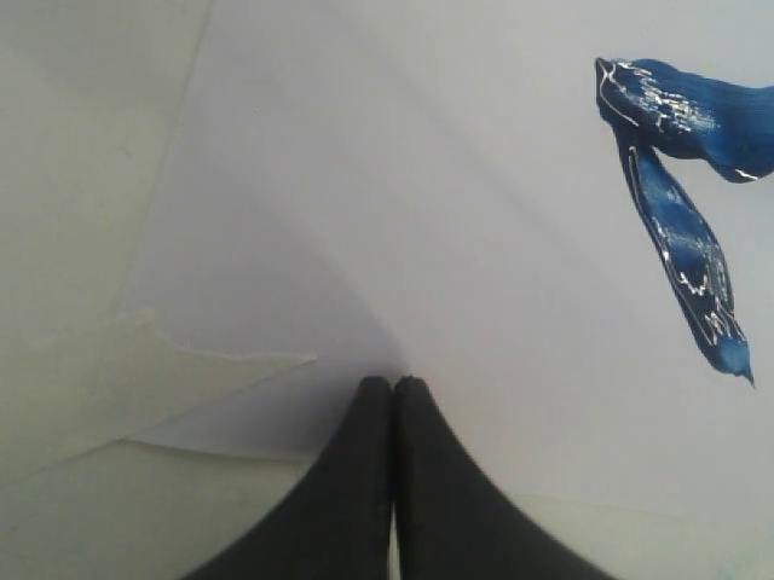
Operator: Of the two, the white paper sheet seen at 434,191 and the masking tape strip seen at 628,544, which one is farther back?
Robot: The masking tape strip
